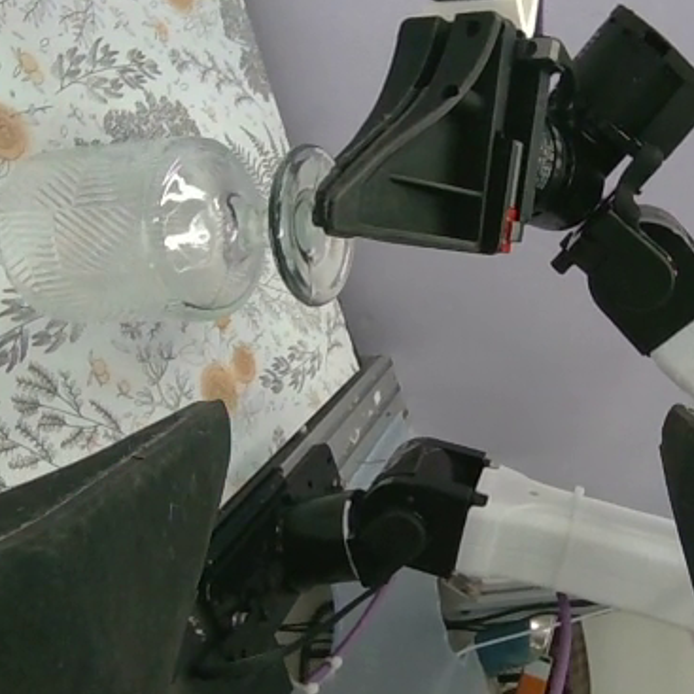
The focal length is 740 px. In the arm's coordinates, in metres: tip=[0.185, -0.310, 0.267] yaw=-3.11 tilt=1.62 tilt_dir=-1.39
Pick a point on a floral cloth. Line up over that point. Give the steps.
Floral cloth: pixel (48, 10)
Going straight down, the gripper lands: left of the picture
Gap right in the picture ≈ -0.053 m, after correcting for the viewing angle (in raw pixels, the point is right of the landing spot)
Gap up in the picture ≈ 0.327 m
Picture right, in the arm's axes = (cos(yaw), sin(yaw)) = (cos(-3.11), sin(-3.11)) = (-1.000, -0.032)
Picture up, in the arm's axes = (-sin(yaw), cos(yaw)) = (0.032, -1.000)
Move = gap right × picture right + gap up × picture up = -0.053 × (-1.000, -0.032) + 0.327 × (0.032, -1.000) = (0.063, -0.325) m
New position = tip + move = (0.185, -0.310) + (0.063, -0.325) = (0.248, -0.635) m
Distance to move = √(0.063² + (-0.325)²) = 0.331 m
Already lined up (within 0.02 m)? 0.331 ≥ 0.02, so no
